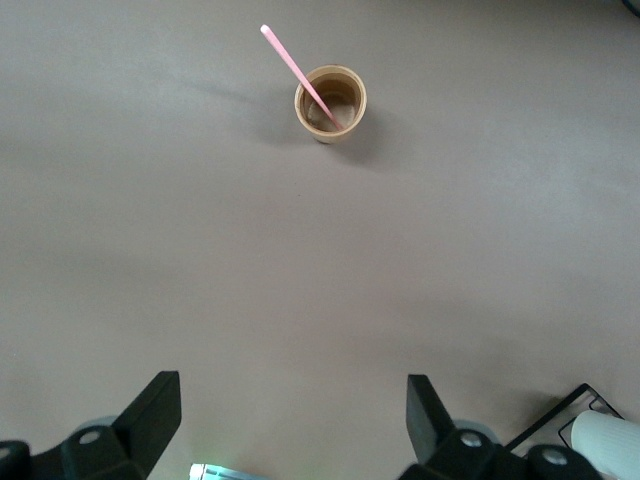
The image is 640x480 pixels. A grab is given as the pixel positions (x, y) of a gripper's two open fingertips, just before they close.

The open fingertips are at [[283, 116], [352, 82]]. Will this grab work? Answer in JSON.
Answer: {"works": false, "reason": "finger_hits_object"}

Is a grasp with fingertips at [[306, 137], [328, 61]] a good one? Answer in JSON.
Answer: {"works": true}

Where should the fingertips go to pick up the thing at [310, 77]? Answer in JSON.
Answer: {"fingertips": [[309, 139], [325, 60]]}

